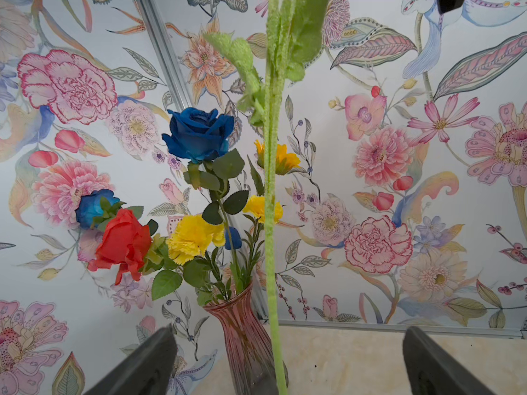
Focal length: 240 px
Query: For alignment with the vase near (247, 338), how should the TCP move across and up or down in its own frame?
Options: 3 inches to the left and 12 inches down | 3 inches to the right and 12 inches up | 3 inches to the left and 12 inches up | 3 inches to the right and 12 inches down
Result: 3 inches to the left and 12 inches down
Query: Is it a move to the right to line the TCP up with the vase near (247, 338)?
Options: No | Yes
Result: No
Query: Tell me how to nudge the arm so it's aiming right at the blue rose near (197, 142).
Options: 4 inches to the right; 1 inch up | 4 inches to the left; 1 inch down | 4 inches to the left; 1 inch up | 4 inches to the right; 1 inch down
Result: 4 inches to the left; 1 inch up
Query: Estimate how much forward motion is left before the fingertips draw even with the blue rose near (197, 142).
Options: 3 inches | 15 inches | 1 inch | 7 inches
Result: 7 inches
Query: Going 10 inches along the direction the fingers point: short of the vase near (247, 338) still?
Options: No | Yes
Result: No
